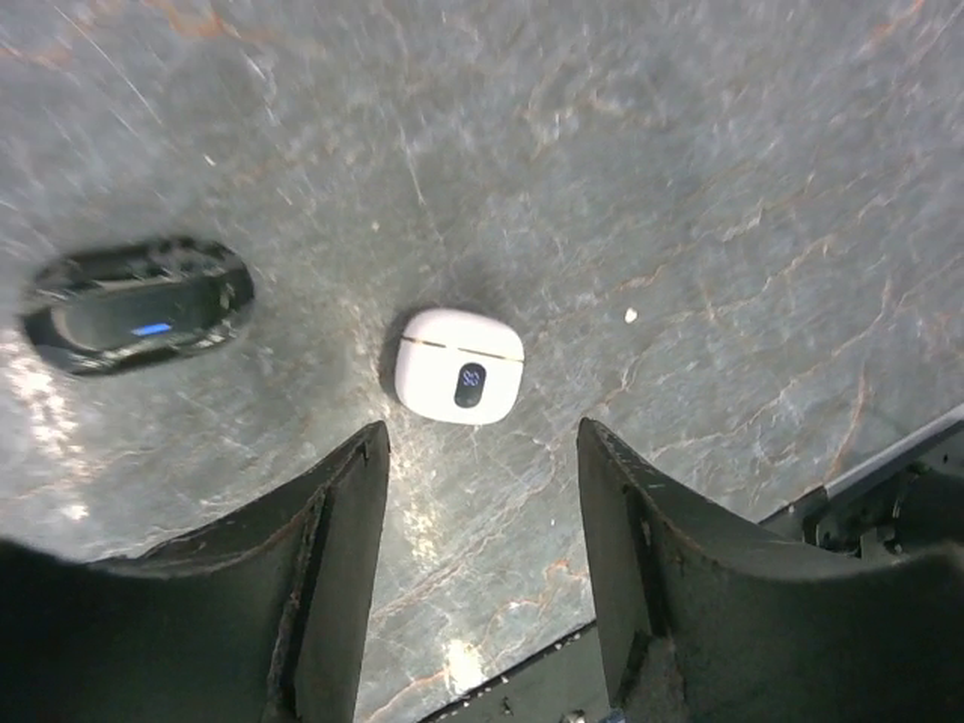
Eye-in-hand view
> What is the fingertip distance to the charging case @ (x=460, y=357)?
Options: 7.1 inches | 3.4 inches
3.4 inches
